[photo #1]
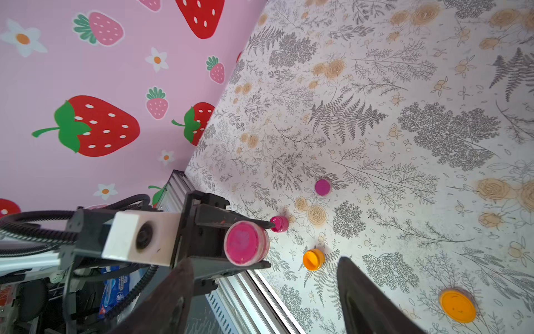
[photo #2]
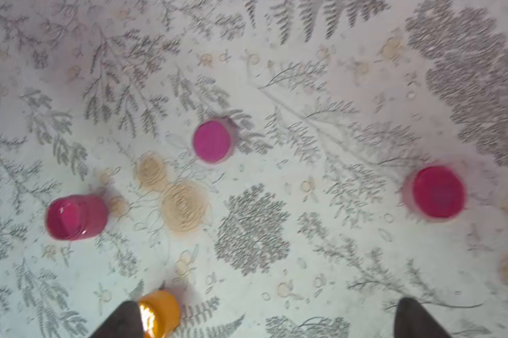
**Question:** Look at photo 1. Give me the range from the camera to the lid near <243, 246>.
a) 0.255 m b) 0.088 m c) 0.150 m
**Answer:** c)

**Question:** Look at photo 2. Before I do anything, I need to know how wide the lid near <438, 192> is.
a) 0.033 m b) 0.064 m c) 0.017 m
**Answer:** a)

